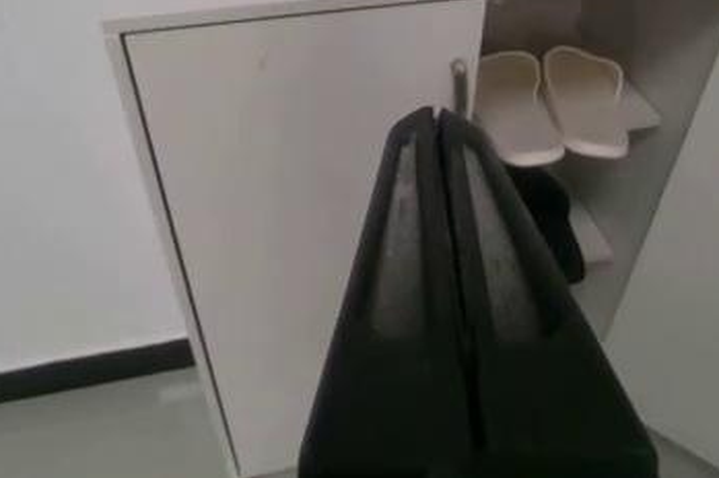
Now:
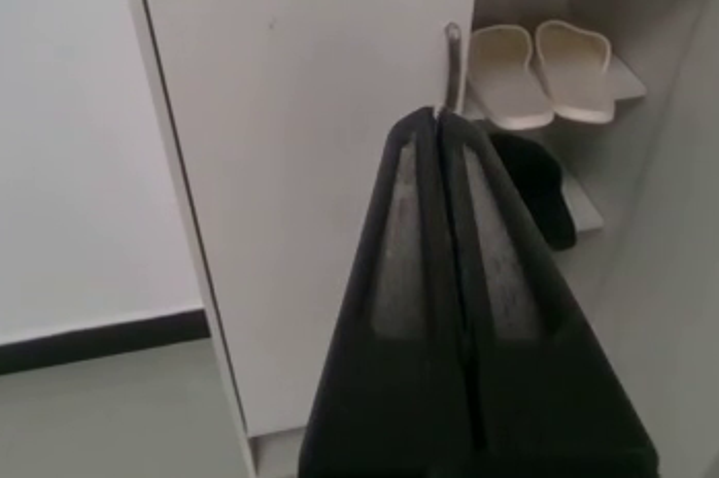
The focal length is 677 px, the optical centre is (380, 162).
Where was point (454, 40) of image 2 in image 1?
[460, 74]
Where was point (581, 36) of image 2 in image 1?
[593, 62]
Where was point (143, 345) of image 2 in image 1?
[133, 374]
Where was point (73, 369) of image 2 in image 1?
[60, 400]
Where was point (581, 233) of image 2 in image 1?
[591, 265]
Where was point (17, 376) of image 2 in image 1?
[2, 406]
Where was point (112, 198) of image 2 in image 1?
[99, 226]
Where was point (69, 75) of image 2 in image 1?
[52, 101]
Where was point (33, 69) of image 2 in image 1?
[15, 95]
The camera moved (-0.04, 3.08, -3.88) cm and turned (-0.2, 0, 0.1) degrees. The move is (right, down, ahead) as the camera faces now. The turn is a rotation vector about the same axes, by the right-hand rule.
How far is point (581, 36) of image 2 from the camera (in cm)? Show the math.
In image 1: (593, 62)
Lens distortion: small
With the camera's turn undone = (593, 62) rotated by (0.2, 0, -0.1) degrees = (593, 59)
Parallax in y = 59 - 36 = 23 px
Pixels from centre = 59 - 162 = -103 px
Depth = (focal length * move down - pixels from centre * move ahead) / parallax = (677 * 3.08 - (-103) * (-3.88)) / 23 = (2085.16 - 399.64) / 23 = 1685.52 / 23 = 73.3 cm
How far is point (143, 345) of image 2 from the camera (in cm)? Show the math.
In image 1: (133, 374)
Lens distortion: small
With the camera's turn undone = (133, 374) rotated by (0.2, 0, -0.1) degrees = (134, 372)
Parallax in y = 372 - 345 = 27 px
Pixels from centre = 372 - 162 = 210 px
Depth = (focal length * move down - pixels from centre * move ahead) / parallax = (677 * 3.08 - 210 * (-3.88)) / 27 = (2085.16 - (-814.8)) / 27 = 2899.96 / 27 = 107.4 cm
